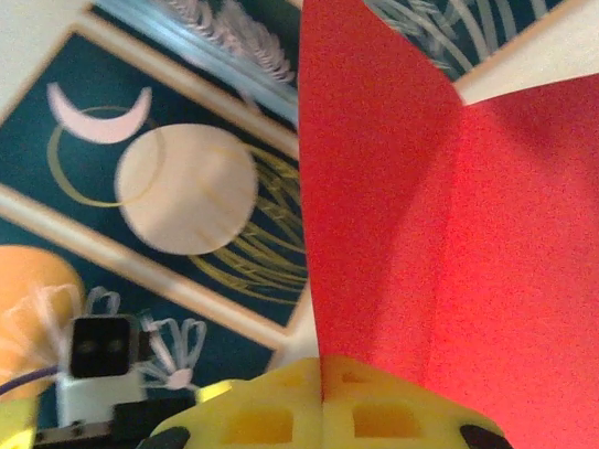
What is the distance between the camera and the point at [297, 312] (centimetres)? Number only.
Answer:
83.3
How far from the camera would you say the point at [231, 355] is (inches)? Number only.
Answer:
31.1
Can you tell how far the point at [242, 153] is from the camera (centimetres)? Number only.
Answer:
85.5
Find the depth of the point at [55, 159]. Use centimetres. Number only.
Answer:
76.1
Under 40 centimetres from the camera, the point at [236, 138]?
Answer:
No.
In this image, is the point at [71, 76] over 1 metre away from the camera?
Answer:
No.
